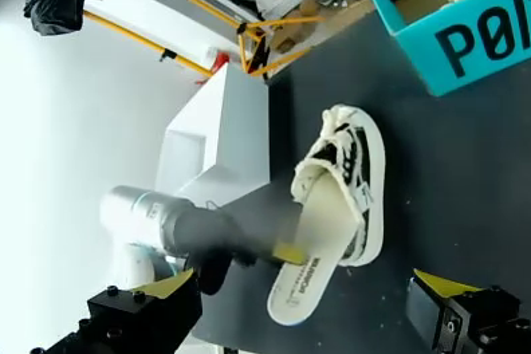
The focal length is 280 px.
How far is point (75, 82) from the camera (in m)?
1.32
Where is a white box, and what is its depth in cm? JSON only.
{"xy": [207, 150], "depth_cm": 89.8}
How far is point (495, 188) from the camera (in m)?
0.31
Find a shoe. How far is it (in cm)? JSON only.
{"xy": [347, 150], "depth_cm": 39.2}
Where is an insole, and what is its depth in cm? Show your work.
Position in the image: (326, 224)
Edges: (295, 245), (338, 262)
Apparent size = sqrt((338 - 295)^2 + (262 - 245)^2) = 46 px
Real size ≈ 5.7 cm
Depth = focal length * real size / apparent size = 280 * 5.7 / 46 = 34.7 cm
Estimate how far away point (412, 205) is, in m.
0.39
